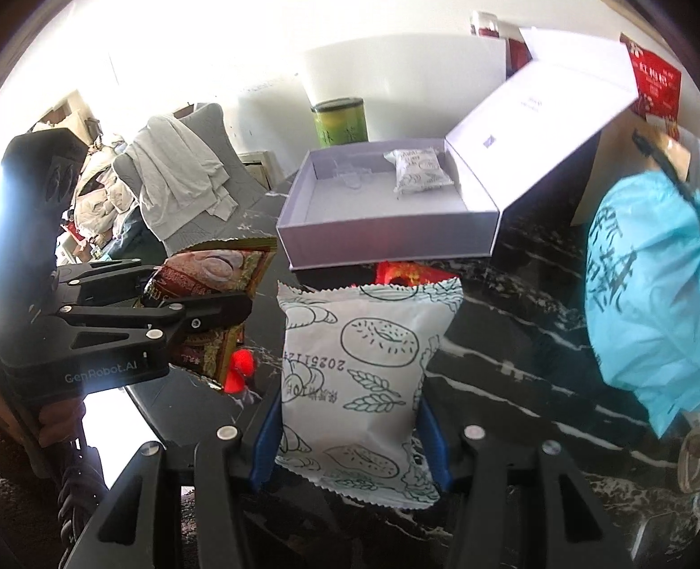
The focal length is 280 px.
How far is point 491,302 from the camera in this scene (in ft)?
0.771

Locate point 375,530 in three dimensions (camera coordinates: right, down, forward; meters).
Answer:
(0.017, 0.160, 0.127)

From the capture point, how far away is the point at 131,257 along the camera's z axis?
767 millimetres

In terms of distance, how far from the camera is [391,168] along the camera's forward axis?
1.392 feet

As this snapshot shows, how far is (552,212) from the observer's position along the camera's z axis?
0.310 metres

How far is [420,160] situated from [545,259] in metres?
0.211

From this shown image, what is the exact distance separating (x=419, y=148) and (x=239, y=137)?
2.852ft

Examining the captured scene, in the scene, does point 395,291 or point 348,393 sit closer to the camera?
point 348,393

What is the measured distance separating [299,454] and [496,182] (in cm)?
29.4

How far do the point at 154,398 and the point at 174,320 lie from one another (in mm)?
199

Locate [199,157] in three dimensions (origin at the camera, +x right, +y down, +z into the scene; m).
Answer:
(-0.515, -0.452, 0.783)

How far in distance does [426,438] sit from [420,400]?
14 millimetres

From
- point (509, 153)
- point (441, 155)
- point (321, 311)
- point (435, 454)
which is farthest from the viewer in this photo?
point (441, 155)

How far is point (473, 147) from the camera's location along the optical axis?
12.03 inches

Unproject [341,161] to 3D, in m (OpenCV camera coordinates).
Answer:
(-0.013, -0.200, 0.417)

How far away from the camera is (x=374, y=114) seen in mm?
427

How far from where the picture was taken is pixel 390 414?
0.267 feet

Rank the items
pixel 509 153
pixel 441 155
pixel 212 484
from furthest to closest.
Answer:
pixel 441 155 → pixel 509 153 → pixel 212 484

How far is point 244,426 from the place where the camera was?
0.079 metres

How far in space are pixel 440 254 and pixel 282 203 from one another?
0.266m

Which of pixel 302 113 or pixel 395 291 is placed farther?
pixel 302 113

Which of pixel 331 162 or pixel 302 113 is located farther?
pixel 302 113

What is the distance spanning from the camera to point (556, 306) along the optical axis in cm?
21.8
